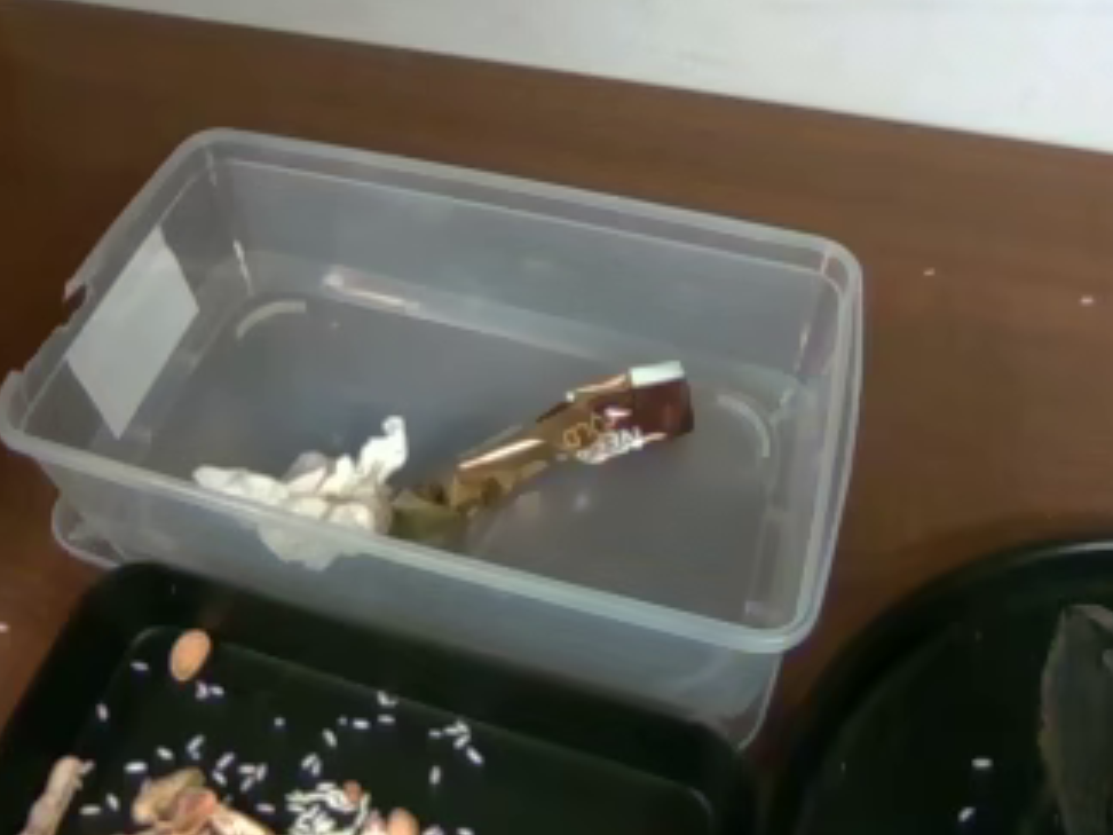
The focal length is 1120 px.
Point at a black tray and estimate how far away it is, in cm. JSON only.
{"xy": [602, 809], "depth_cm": 41.6}
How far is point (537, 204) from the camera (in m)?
0.503
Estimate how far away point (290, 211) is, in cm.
55.3
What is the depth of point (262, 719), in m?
0.444
